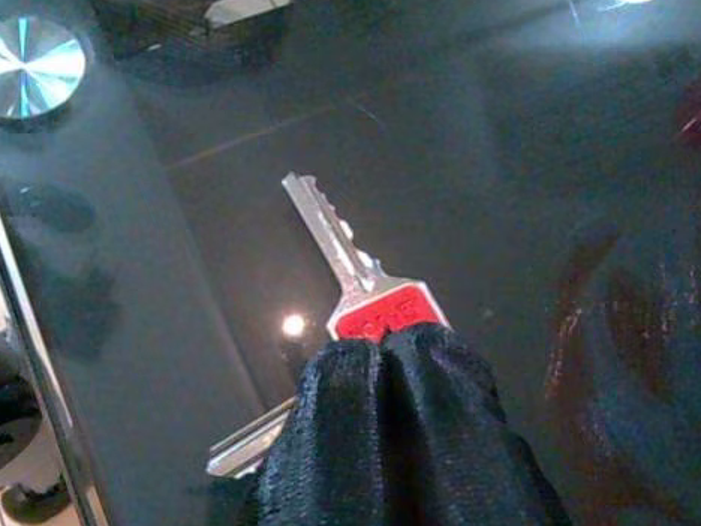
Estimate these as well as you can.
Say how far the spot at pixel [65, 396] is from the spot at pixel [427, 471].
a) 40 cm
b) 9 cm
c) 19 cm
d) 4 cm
b)
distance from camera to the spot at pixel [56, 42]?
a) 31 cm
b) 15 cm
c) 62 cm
b)
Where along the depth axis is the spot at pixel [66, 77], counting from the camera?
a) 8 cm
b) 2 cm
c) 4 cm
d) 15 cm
d)
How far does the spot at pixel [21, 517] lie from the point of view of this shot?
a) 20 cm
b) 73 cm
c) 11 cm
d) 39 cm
b)
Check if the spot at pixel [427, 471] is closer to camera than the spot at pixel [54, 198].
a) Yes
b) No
a)
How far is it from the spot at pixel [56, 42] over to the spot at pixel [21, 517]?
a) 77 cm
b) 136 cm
a)
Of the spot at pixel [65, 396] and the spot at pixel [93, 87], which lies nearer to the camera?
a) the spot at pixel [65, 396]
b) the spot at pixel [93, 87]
a)
